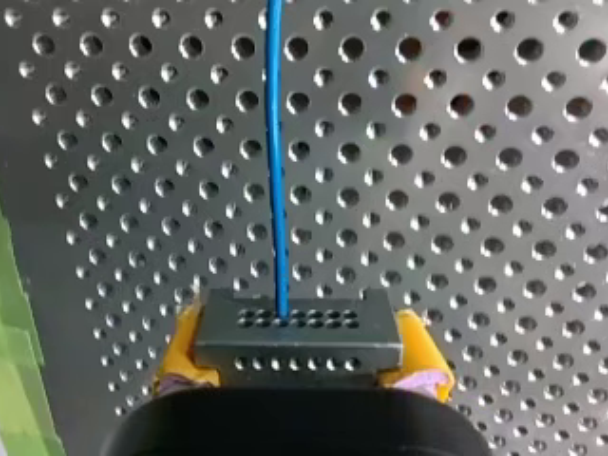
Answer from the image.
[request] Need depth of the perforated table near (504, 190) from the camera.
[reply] 23 centimeters
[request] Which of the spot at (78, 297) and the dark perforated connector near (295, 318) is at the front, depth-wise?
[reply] The dark perforated connector near (295, 318)
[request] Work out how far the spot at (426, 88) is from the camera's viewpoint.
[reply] 21 centimeters
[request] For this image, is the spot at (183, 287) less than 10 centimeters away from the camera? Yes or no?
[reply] No
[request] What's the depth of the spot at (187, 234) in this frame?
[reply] 26 centimeters
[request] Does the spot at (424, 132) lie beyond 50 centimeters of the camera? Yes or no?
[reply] No
